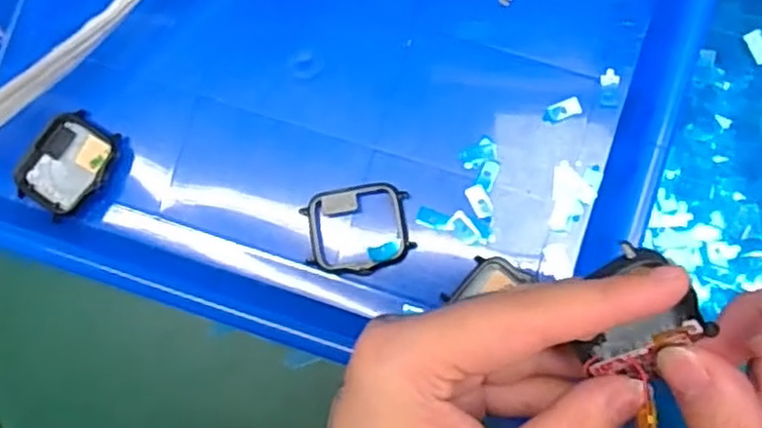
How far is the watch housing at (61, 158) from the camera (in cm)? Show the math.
Opposite edges: (95, 123), (39, 207)
Real size: about 4.7 cm
Size in pixels = sqrt((95 - 39)^2 + (207 - 123)^2) = 101 px
Focal length: about 700 px
Depth = focal length * real size / size in pixels = 700 * 4.7 / 101 = 32.6 cm
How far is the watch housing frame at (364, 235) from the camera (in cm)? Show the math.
Opposite edges: (309, 242), (414, 242)
Real size: about 4.8 cm
Size in pixels = 414 - 309 = 105 px
Depth = focal length * real size / size in pixels = 700 * 4.8 / 105 = 32.0 cm
